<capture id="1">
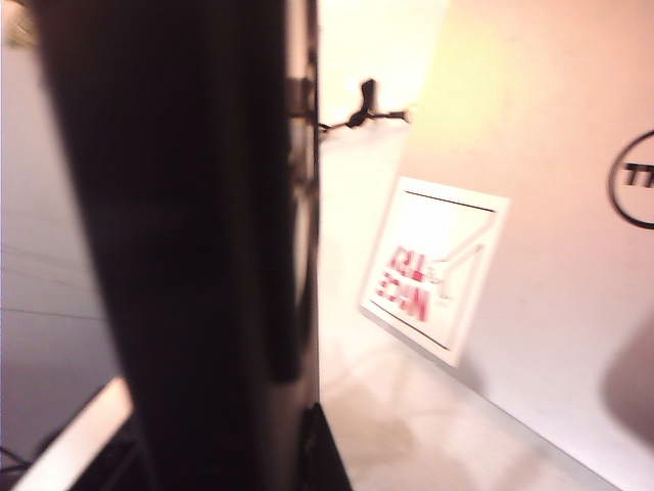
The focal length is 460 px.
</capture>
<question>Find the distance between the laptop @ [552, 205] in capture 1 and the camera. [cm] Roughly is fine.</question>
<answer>21</answer>
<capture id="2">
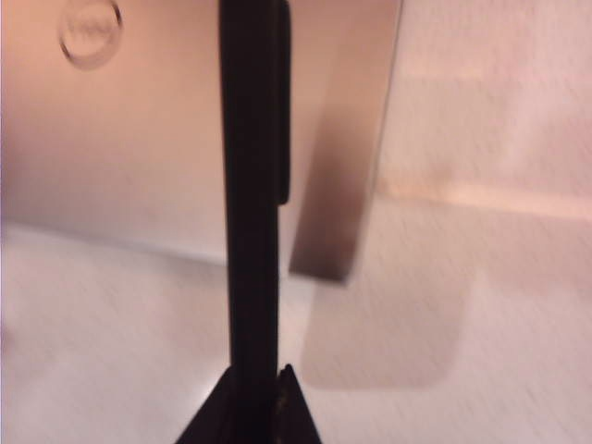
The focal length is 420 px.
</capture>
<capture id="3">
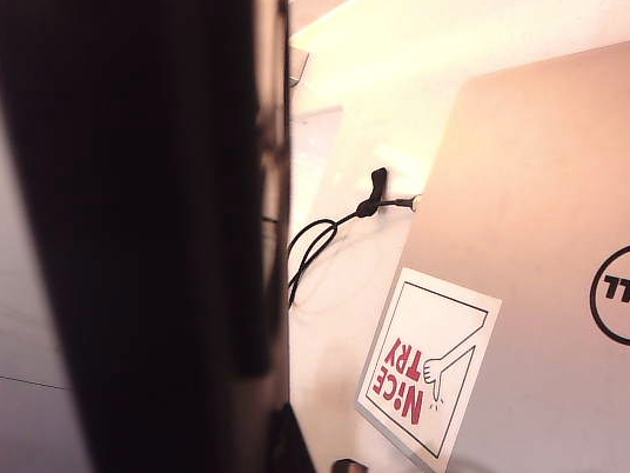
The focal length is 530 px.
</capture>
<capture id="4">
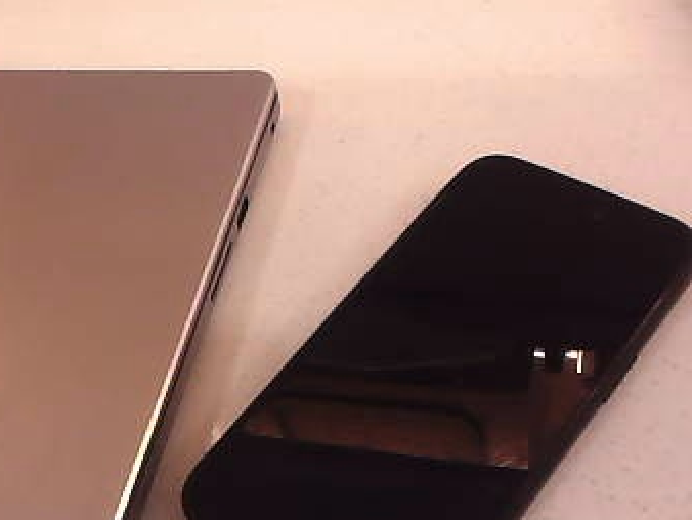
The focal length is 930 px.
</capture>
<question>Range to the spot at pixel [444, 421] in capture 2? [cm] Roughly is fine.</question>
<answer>19</answer>
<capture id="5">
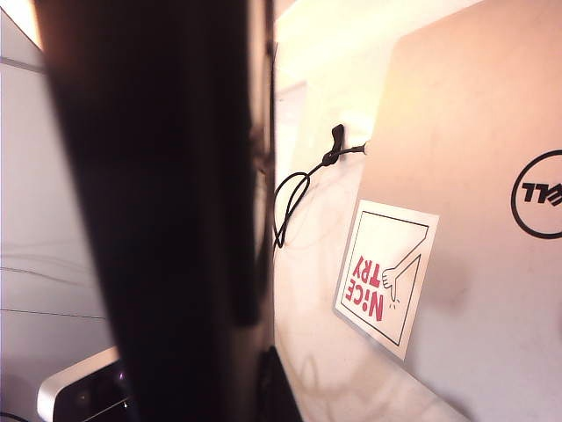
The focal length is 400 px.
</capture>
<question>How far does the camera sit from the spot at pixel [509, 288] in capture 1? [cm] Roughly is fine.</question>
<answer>22</answer>
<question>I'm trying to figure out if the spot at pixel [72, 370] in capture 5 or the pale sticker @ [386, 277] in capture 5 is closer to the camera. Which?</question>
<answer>spot at pixel [72, 370] in capture 5</answer>
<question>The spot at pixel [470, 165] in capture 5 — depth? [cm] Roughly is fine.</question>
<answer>22</answer>
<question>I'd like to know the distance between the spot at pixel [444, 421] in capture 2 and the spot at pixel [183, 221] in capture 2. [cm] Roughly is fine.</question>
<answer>15</answer>
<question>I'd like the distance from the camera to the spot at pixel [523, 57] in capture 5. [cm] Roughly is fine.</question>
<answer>21</answer>
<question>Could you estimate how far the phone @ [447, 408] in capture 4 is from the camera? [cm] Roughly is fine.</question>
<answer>27</answer>
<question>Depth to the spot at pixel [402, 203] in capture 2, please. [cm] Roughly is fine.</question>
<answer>20</answer>
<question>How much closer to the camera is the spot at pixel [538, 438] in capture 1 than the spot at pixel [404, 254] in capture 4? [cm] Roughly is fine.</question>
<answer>9</answer>
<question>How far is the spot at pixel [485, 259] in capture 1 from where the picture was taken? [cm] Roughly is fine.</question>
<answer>24</answer>
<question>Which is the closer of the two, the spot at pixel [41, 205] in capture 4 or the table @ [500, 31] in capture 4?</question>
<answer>spot at pixel [41, 205] in capture 4</answer>
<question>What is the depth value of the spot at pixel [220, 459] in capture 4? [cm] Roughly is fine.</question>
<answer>27</answer>
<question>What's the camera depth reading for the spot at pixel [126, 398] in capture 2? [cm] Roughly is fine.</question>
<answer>24</answer>
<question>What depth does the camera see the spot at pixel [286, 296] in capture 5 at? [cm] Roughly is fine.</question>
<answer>47</answer>
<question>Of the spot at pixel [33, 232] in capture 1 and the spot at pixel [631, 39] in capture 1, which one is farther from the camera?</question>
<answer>spot at pixel [33, 232] in capture 1</answer>
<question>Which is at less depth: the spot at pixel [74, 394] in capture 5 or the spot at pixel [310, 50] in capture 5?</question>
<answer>spot at pixel [74, 394] in capture 5</answer>
